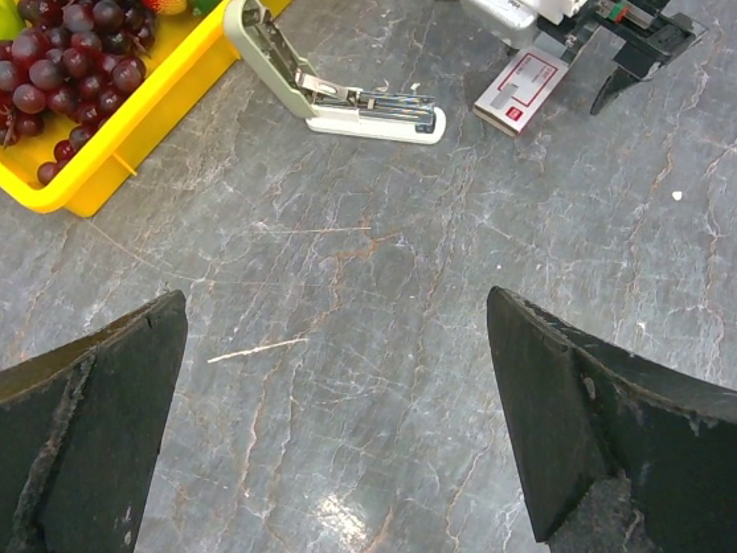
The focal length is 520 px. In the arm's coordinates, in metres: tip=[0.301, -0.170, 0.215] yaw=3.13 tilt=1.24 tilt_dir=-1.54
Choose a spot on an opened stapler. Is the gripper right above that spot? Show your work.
Opened stapler: at (335, 97)
Spot straight below the gripper: (376, 377)
Error right in the picture: about -0.021 m
Error up in the picture: about 0.191 m
Picture right, in the arm's axes = (cos(yaw), sin(yaw)) = (cos(3.13), sin(3.13)) = (-1.000, 0.012)
Picture up, in the arm's axes = (-sin(yaw), cos(yaw)) = (-0.012, -1.000)
Move = error right * picture right + error up * picture up = -0.021 * (-1.000, 0.012) + 0.191 * (-0.012, -1.000) = (0.019, -0.191) m
Target = tip + move = (0.301, -0.170) + (0.019, -0.191) = (0.320, -0.361) m
Distance to move = sqrt(0.019^2 + (-0.191)^2) = 0.192 m
Lined up (within 0.02 m)? 0.192 >= 0.02, so no
